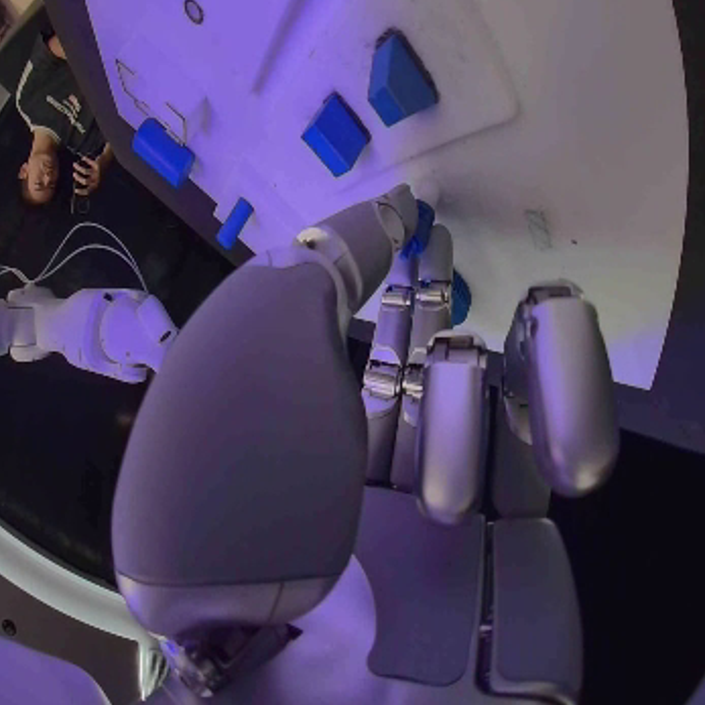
Is pixel [295, 33] in excess of 5 cm from the lens? (Y/N)
Answer: Y.
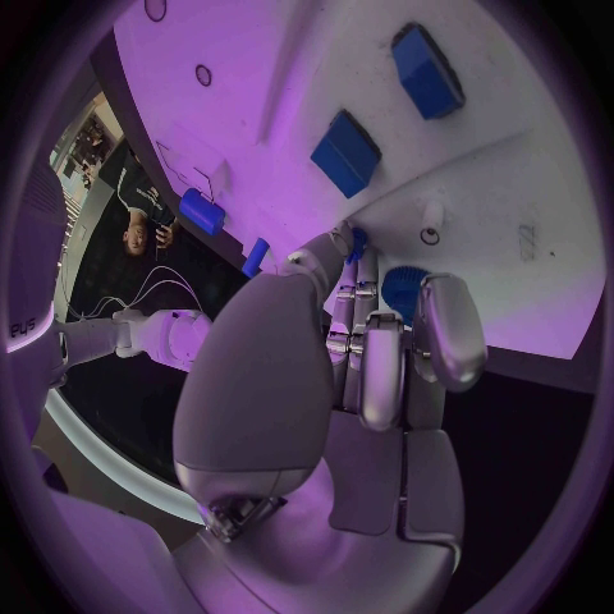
Is pixel [164, 215] in excess of 200 cm from the lens? (Y/N)
Answer: N.
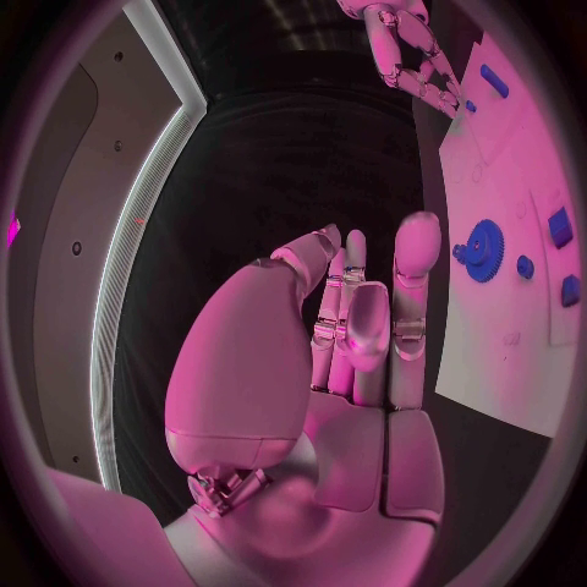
Is pixel [147, 334] in excess of 50 cm from the lens? (Y/N)
Answer: Y.
